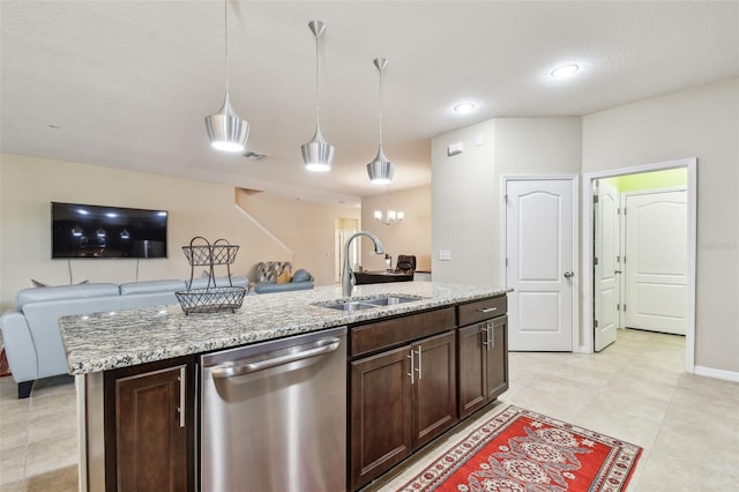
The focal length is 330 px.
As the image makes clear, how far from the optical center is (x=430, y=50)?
8.36 feet

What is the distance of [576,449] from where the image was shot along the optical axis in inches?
77.2

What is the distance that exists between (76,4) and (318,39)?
1471 millimetres

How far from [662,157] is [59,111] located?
6300 mm

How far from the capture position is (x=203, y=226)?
7.18 meters

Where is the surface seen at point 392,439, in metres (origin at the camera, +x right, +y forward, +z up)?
(0.11, 1.69, -0.98)

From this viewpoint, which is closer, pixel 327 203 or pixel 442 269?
pixel 442 269

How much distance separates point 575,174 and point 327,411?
12.5ft

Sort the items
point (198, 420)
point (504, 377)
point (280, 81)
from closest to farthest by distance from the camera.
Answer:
point (198, 420), point (504, 377), point (280, 81)

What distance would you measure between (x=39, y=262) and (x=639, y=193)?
927 centimetres

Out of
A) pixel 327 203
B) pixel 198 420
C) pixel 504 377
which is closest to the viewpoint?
pixel 198 420

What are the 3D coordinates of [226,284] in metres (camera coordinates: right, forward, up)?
(-1.39, 3.26, -0.38)

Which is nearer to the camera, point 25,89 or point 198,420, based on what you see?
point 198,420

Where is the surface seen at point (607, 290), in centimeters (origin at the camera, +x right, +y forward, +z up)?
(290, 407, -54)

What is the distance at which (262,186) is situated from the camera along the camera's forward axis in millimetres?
7492

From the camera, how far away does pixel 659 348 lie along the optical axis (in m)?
4.00

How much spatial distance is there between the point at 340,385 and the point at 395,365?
13.8 inches

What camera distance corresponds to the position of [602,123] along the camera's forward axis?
371cm

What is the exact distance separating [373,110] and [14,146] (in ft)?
17.3

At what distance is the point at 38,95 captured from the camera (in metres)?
3.24

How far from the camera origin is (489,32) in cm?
236

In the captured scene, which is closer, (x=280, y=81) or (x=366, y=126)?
(x=280, y=81)

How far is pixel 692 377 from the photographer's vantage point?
3.06 metres
